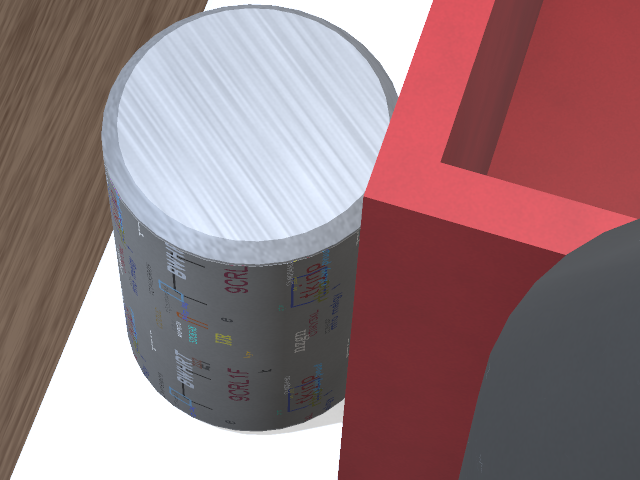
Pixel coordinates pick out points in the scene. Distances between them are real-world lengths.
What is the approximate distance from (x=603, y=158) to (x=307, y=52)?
0.143 meters

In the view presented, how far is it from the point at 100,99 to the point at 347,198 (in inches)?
50.06

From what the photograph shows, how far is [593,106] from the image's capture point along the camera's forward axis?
616 mm

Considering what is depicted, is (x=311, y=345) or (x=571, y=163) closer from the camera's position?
(x=311, y=345)

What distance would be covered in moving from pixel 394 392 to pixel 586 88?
17.0 centimetres

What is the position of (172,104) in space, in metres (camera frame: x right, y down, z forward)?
(-0.036, -0.033, 0.489)

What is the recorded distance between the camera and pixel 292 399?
0.548 m

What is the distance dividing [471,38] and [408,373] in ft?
0.291

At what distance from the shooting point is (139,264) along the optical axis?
0.502 meters

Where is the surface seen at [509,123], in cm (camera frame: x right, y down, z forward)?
(5.8, -3.5, 61.2)

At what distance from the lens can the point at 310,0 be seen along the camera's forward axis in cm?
63.8

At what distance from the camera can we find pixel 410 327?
17.81 inches

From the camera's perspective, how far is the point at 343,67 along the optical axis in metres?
0.495

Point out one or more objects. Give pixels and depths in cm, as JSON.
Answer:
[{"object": "can", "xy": [243, 208], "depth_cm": 47.6}]

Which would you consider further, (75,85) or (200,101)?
(75,85)

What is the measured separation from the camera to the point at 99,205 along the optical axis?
5.515 ft

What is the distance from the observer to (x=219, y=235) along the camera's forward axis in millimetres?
473

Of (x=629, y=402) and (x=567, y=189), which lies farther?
(x=567, y=189)
